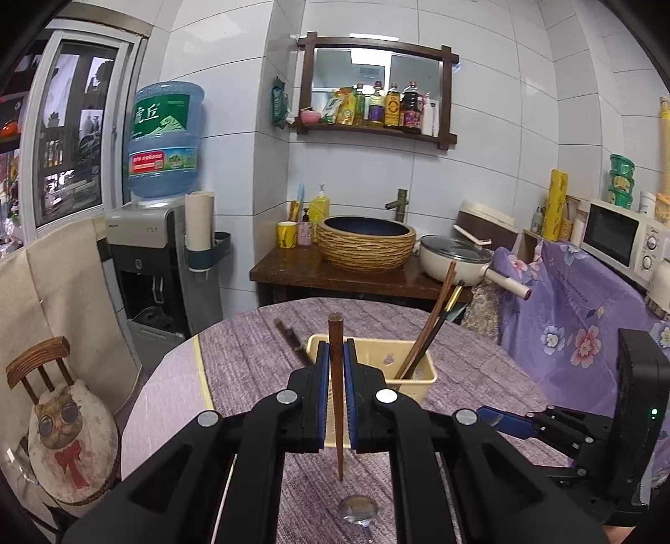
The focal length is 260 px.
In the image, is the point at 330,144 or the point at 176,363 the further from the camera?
the point at 330,144

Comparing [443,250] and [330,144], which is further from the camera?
[330,144]

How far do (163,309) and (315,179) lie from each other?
2.865ft

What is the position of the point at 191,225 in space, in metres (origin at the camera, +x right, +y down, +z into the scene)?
(-0.411, -0.160, 0.638)

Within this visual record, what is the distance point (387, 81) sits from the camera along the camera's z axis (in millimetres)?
911

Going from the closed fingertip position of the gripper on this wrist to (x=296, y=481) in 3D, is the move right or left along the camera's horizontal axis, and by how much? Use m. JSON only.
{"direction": "left", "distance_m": 0.050}

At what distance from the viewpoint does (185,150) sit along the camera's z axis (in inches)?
24.16

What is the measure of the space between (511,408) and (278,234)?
1034mm

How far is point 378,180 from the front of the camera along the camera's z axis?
1120 millimetres

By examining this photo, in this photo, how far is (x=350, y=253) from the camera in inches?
33.04

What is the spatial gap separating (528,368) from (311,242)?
1048 millimetres

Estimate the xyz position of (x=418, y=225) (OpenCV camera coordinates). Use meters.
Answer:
(0.402, -0.271, 1.185)

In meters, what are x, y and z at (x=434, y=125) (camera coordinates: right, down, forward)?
(0.439, -0.699, 0.934)

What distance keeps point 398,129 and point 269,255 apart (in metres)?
0.770

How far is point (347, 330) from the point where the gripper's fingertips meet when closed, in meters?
0.451

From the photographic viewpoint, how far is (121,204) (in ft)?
2.236

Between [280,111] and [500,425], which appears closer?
[500,425]

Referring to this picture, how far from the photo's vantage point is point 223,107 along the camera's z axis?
678 mm

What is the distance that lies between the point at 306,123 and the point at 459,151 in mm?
728

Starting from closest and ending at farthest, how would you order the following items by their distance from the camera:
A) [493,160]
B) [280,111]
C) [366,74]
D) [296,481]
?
[296,481] < [280,111] < [366,74] < [493,160]

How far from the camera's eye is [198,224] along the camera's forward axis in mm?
640

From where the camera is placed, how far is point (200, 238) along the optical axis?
0.661 meters

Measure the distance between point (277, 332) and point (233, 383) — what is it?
0.557ft

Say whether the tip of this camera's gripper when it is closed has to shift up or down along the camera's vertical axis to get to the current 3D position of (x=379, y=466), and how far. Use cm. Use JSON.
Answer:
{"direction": "down", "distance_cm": 21.6}

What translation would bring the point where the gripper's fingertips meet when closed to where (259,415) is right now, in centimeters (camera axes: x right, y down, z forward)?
(-2.2, 0.5, -6.5)

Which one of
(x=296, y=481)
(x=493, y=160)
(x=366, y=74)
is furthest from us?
(x=493, y=160)

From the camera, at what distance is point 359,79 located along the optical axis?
36.25 inches
